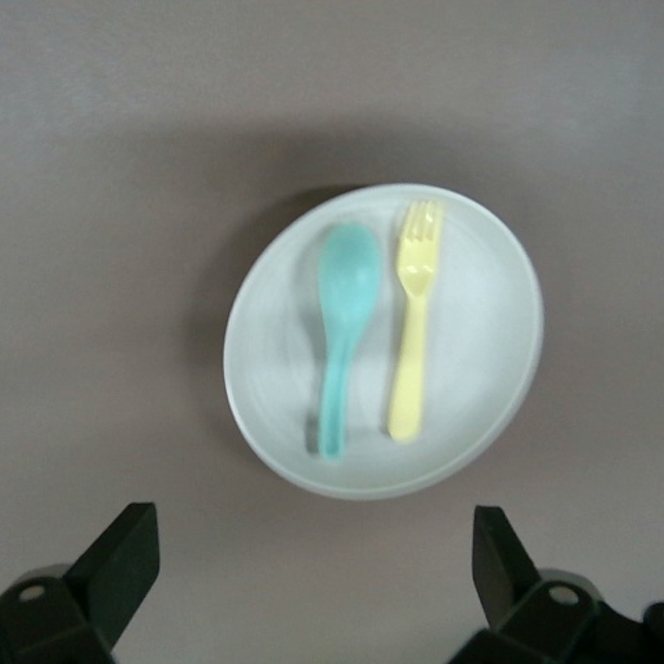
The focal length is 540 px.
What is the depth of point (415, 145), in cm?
30.4
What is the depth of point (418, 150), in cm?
30.5
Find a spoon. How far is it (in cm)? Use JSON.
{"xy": [352, 255], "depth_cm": 30.1}
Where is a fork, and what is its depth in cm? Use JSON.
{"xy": [419, 235], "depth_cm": 31.7}
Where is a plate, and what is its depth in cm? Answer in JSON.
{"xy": [487, 311], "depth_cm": 35.0}
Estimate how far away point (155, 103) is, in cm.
26.1
